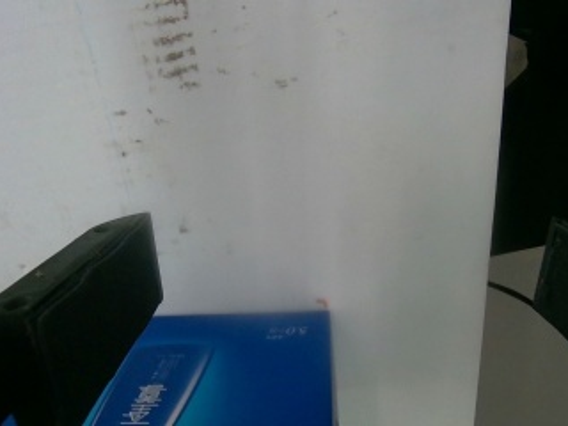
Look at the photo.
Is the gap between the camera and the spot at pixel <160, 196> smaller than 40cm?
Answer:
Yes.
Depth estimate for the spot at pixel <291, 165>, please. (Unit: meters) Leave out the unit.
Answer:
0.305
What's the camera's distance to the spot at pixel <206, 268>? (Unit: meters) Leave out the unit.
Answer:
0.343
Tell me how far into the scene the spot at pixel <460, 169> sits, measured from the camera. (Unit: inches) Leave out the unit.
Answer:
11.6
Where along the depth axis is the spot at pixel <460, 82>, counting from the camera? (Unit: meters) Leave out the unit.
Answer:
0.273
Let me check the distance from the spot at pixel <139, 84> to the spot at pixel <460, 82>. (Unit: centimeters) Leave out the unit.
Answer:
23.8
